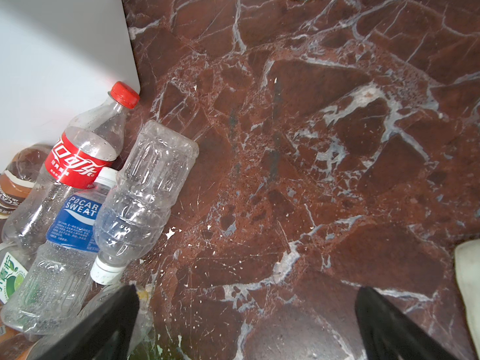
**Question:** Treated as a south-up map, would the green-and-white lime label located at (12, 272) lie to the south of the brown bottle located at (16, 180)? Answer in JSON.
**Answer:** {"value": "no"}

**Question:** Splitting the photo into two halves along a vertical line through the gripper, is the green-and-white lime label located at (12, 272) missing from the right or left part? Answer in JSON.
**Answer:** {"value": "right"}

